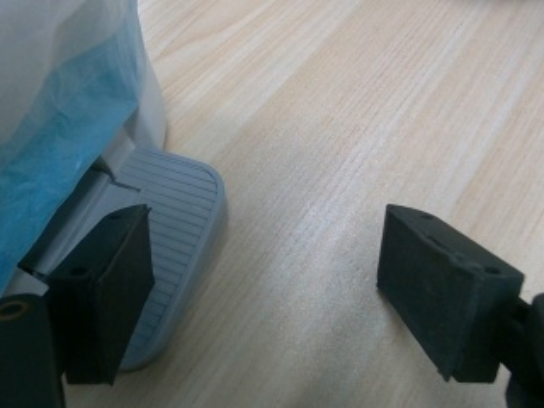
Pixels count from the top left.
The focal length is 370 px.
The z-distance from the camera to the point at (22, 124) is 75 mm.
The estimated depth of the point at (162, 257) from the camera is 114 mm.
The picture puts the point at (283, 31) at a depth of 184 mm.
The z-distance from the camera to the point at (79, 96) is 93 mm.
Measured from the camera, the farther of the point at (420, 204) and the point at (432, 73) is the point at (432, 73).
